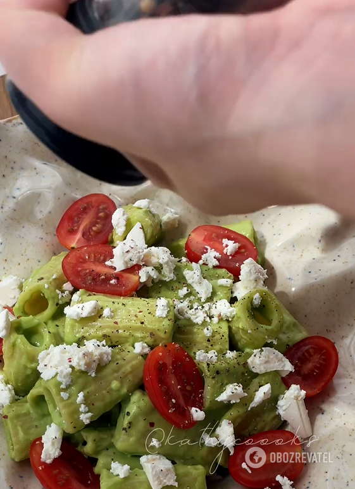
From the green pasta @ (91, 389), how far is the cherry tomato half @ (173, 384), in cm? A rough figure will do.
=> 3
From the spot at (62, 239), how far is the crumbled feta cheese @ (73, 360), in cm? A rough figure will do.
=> 7
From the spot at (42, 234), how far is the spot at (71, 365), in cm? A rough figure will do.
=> 8
